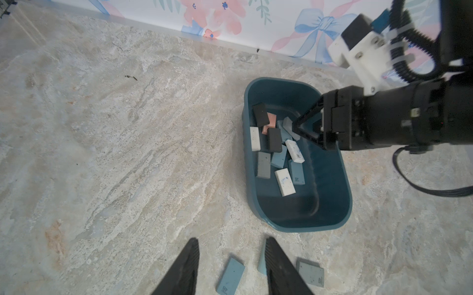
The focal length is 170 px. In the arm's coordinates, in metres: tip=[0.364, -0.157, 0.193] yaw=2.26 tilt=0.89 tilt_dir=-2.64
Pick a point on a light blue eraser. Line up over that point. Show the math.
Light blue eraser: at (230, 276)
Where the gripper would land: (208, 232)
Gap right in the image ≈ 0.034 m
Gap up in the image ≈ -0.054 m
Image right, in the arm's axes = (cos(yaw), sin(yaw)) = (cos(2.26), sin(2.26)) = (-0.636, 0.772)
Image up, in the arm's axes = (-sin(yaw), cos(yaw)) = (-0.772, -0.636)
Move = gap right · image right + gap up · image up = 0.034 · (-0.636, 0.772) + (-0.054) · (-0.772, -0.636) = (0.020, 0.061) m
New position = tip + move = (0.364, -0.157) + (0.020, 0.061) = (0.384, -0.096) m
Distance to move = √(0.020² + 0.061²) = 0.064 m
Already lined up (within 0.02 m)? 0.064 ≥ 0.02, so no
